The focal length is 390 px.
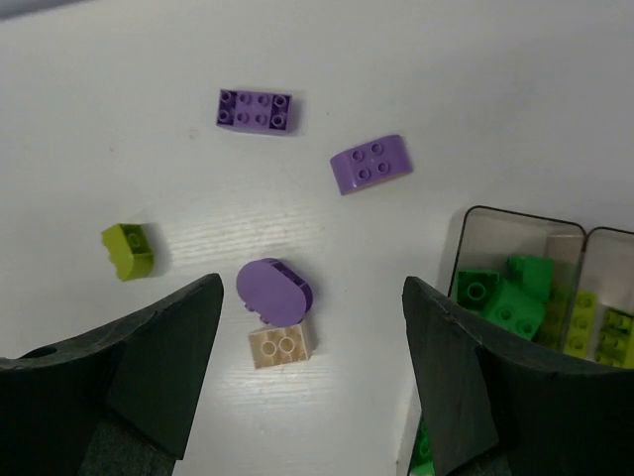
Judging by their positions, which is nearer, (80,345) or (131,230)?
(80,345)

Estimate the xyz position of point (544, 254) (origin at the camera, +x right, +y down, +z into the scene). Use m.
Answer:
(0.176, 0.015, 0.311)

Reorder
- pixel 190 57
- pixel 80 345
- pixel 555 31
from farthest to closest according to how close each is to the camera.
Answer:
pixel 190 57
pixel 555 31
pixel 80 345

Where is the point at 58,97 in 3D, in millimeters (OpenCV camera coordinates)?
(-257, -133, 371)

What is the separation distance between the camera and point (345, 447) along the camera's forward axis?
33.7 centimetres

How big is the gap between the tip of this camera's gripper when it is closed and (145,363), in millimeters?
71

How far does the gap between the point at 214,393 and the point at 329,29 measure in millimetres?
338

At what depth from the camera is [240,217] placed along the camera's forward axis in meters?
0.347

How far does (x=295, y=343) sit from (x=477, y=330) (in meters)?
0.248

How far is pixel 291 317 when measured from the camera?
31.2 cm

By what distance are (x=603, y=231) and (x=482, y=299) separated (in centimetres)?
11.4

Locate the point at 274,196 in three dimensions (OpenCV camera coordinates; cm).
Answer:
(-4.4, -3.4, 34.3)

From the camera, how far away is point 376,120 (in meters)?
0.329

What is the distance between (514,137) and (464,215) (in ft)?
0.245

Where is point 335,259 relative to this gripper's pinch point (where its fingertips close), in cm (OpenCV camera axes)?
(1.4, 0.2, 18.7)

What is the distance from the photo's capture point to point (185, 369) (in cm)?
11.4

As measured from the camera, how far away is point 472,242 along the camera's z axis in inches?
12.57

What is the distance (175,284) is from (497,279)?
0.276 metres

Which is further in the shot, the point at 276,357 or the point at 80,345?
the point at 276,357

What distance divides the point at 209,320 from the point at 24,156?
0.366 m

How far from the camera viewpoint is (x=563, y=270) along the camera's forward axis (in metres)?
0.272

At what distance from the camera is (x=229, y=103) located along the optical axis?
0.325 metres

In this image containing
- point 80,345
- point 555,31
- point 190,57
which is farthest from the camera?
point 190,57

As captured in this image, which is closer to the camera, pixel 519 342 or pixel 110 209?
pixel 519 342

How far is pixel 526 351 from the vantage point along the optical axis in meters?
0.077

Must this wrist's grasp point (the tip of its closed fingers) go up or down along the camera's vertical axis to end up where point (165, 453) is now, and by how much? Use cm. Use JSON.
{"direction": "down", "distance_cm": 3.9}

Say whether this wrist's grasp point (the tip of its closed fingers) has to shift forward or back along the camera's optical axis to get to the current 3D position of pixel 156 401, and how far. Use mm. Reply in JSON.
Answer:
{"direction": "back", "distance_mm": 54}
